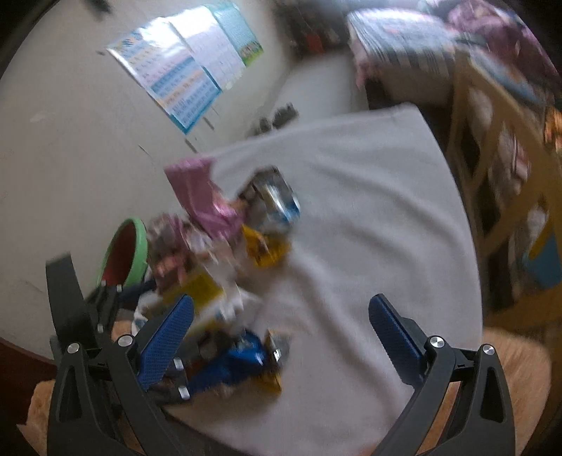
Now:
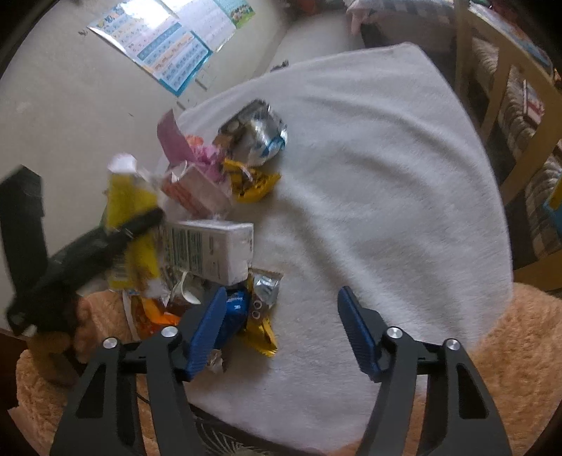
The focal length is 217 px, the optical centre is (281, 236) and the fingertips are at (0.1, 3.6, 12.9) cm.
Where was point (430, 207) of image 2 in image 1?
[418, 279]
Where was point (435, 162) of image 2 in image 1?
[425, 239]
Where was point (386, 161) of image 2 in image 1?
[383, 237]
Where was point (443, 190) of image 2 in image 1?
[429, 264]
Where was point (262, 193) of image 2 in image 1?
[274, 259]
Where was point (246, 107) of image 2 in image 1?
[260, 172]
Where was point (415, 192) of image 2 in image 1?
[406, 266]
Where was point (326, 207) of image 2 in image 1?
[330, 276]
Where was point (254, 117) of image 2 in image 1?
[268, 185]
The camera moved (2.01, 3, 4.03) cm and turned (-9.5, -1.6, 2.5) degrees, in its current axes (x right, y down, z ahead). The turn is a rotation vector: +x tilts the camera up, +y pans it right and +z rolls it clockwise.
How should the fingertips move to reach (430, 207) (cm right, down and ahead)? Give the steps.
Same point in image 1: (418, 279)
Lens distortion: too large to triangulate
Depth by eye ≈ 15.0 cm
Right of the camera ≈ 12.7 cm
Down from the camera ≈ -2.4 cm
Offset = (right, down, depth) − fingertips = (12.7, -2.4, 15.0) − (0.1, 3.6, 12.9) = (12.6, -6.0, 2.1) cm
If I closed now, would that point be between the fingertips? no
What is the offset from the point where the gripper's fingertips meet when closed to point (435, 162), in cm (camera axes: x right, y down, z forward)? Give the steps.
Same point in image 1: (425, 239)
Lens distortion: too large to triangulate
Depth by eye ≈ 15.5 cm
Right of the camera ≈ 14.4 cm
Down from the camera ≈ -6.9 cm
Offset = (right, down, depth) − fingertips = (14.4, -6.9, 15.5) − (0.1, 3.6, 12.9) = (14.3, -10.5, 2.6) cm
If I closed now, would that point be between the fingertips? no
